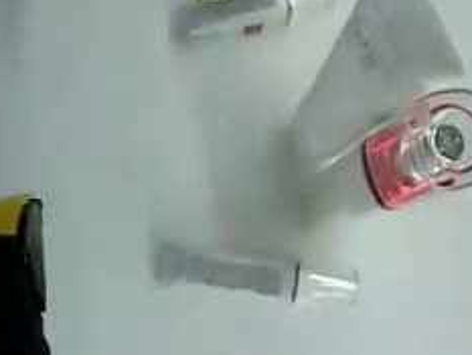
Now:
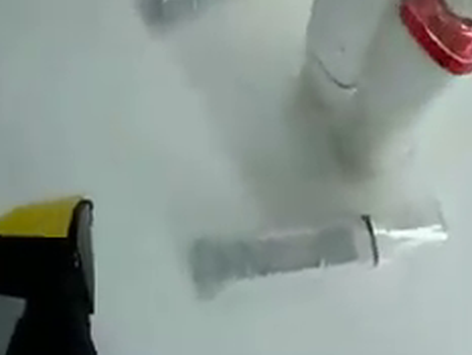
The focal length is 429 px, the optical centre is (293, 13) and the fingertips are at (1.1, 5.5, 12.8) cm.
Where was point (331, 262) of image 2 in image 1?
[258, 291]
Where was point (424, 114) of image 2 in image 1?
[364, 213]
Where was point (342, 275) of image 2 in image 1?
[265, 303]
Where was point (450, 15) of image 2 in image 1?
[393, 170]
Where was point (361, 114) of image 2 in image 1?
[319, 190]
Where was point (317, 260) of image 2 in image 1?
[248, 286]
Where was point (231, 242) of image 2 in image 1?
[188, 251]
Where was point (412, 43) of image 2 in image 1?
[361, 174]
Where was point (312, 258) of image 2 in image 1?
[246, 284]
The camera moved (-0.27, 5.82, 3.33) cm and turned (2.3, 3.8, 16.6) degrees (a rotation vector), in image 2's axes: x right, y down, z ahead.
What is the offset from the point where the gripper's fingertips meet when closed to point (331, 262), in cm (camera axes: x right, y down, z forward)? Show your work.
Match in image 1: (258, 291)
Lens distortion: too large to triangulate
Depth ≈ 17.3 cm
Right of the camera ≈ 1.8 cm
Down from the camera ≈ 11.5 cm
From the fingertips = (right, down, depth) - fingertips = (1.8, 11.5, 17.3) - (1.1, 5.5, 12.8) = (0.7, 6.0, 4.5) cm
Is that point where the fingertips would close? no
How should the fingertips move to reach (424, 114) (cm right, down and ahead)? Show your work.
Match in image 1: (364, 213)
Lens distortion: too large to triangulate
Depth ≈ 16.6 cm
Right of the camera ≈ 5.4 cm
Down from the camera ≈ 4.1 cm
From the fingertips = (right, down, depth) - fingertips = (5.4, 4.1, 16.6) - (1.1, 5.5, 12.8) = (4.3, -1.4, 3.8) cm
Is that point where the fingertips would close? no
